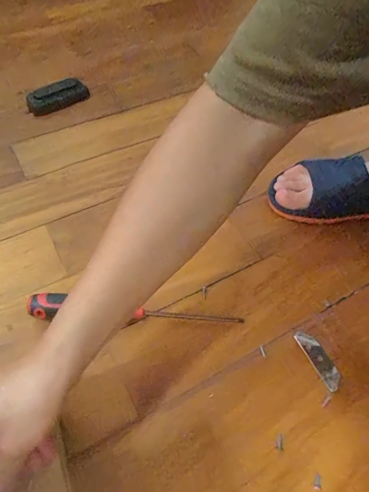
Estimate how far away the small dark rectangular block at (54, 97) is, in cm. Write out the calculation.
Edge pixels: (27, 107), (87, 86)
Physical size ~ 11.2 cm
Apparent size = sqrt((87 - 27)**2 + (107 - 86)**2) = 64 px
Focal length ~ 340 px
Depth = focal length * physical size / apparent size = 340 * 11.2 / 64 = 59.5 cm
